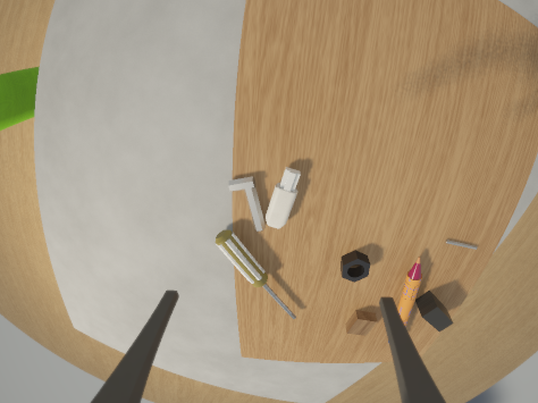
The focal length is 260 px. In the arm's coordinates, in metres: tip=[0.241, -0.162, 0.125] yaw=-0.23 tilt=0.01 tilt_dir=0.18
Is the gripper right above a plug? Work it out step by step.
Plug: at (283, 199)
Spot straight below the gripper: (286, 194)
Gap right in the image ≈ -0.002 m
Gap up in the image ≈ -0.005 m
Image right, in the arm's axes = (cos(yaw), sin(yaw)) = (cos(-0.23), sin(-0.23)) = (0.974, -0.228)
Image up, in the arm's axes = (-sin(yaw), cos(yaw)) = (0.228, 0.974)
Move = gap right × image right + gap up × image up = -0.002 × (0.974, -0.228) + (-0.005) × (0.228, 0.974) = (-0.003, -0.004) m
Target = tip + move = (0.241, -0.162) + (-0.003, -0.004) = (0.238, -0.166) m
Length of the move = √((-0.003)² + (-0.004)²) = 0.005 m
Lined up (within 0.02 m)? 0.005 < 0.02, so yes
